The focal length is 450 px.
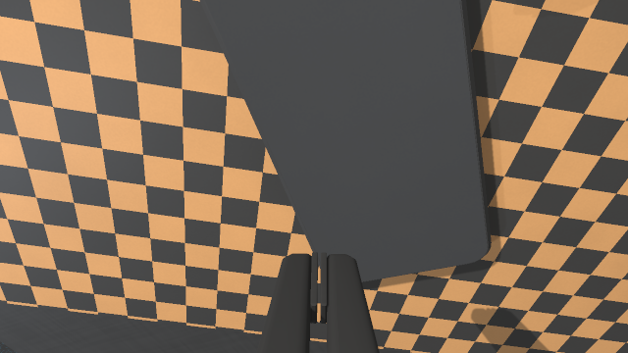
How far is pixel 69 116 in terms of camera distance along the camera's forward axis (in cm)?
15.2

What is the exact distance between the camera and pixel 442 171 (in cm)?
15.1

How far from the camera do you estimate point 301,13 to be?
120 millimetres

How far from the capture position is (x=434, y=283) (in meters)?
0.199

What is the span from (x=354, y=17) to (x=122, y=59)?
0.073 m

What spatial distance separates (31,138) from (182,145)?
2.09 inches

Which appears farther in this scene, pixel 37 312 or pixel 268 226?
pixel 37 312

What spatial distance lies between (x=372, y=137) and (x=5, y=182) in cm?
14.0

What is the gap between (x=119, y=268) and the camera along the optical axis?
0.653 ft

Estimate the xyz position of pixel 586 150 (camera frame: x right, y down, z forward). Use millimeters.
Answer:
(94, -9, 154)

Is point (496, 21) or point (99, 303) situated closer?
point (496, 21)

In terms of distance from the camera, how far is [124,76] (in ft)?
0.467

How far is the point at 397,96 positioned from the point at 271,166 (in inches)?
2.09

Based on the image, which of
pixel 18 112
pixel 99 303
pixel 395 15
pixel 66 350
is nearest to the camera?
pixel 395 15

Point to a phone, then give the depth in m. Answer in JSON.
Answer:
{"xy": [367, 124], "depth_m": 0.141}

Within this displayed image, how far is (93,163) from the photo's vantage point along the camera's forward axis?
6.45 inches

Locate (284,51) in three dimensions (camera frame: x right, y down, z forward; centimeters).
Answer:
(-0.9, -3.6, 12.7)

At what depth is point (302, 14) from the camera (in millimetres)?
121
